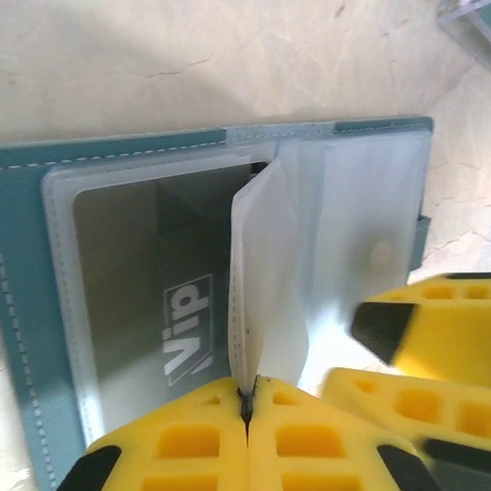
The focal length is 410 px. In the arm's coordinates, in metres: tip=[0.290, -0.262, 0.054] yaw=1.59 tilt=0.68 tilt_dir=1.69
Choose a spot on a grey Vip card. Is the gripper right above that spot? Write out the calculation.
Grey Vip card: pixel (153, 299)
Where the gripper would land: (181, 342)
Offset right in the image ~ -0.007 m
Offset up in the image ~ 0.016 m
Image right, in the arm's axes = (cos(yaw), sin(yaw)) = (cos(1.59), sin(1.59)) = (-0.019, 1.000)
Image up, in the arm's axes = (-sin(yaw), cos(yaw)) = (-1.000, -0.019)
Move = offset right * image right + offset up * image up = -0.007 * (-0.019, 1.000) + 0.016 * (-1.000, -0.019) = (-0.016, -0.007) m
Target = tip + move = (0.290, -0.262) + (-0.016, -0.007) = (0.274, -0.269) m
Length of the move = sqrt((-0.016)**2 + (-0.007)**2) = 0.017 m
Lined up (within 0.02 m)? 0.017 < 0.02, so yes
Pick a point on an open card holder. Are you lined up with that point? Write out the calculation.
Open card holder: pixel (8, 311)
Where the gripper would land: (181, 342)
Offset right in the image ~ -0.039 m
Offset up in the image ~ 0.022 m
Image right, in the arm's axes = (cos(yaw), sin(yaw)) = (cos(1.59), sin(1.59)) = (-0.019, 1.000)
Image up, in the arm's axes = (-sin(yaw), cos(yaw)) = (-1.000, -0.019)
Move = offset right * image right + offset up * image up = -0.039 * (-0.019, 1.000) + 0.022 * (-1.000, -0.019) = (-0.021, -0.039) m
Target = tip + move = (0.290, -0.262) + (-0.021, -0.039) = (0.269, -0.301) m
Length of the move = sqrt((-0.021)**2 + (-0.039)**2) = 0.044 m
Lined up (within 0.02 m)? 0.044 >= 0.02, so no
